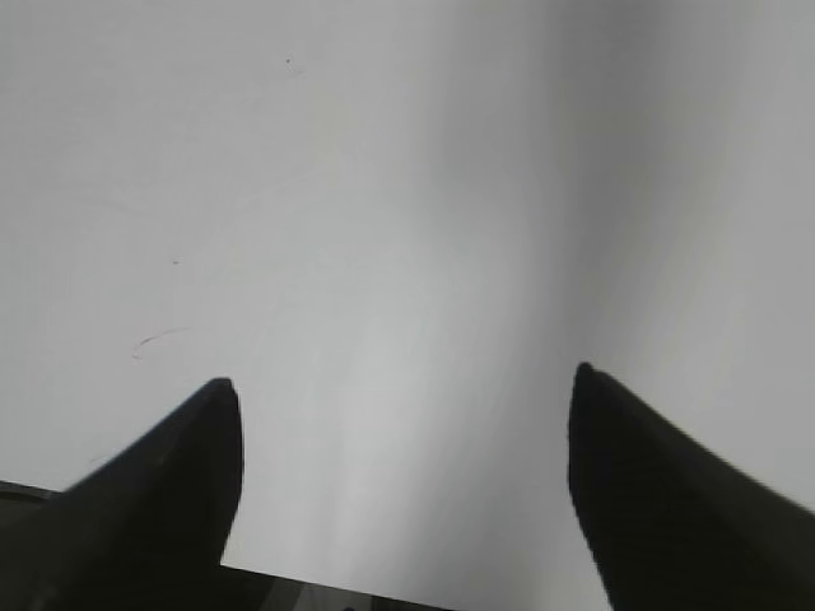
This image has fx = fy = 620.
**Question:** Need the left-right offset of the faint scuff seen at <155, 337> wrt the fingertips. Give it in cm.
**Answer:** To line the gripper up with the faint scuff seen at <155, 337>, it needs to move 13.1 cm to the left.

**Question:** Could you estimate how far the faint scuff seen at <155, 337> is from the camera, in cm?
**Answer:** Relative to the camera, the faint scuff seen at <155, 337> sits at a depth of 34.1 cm.

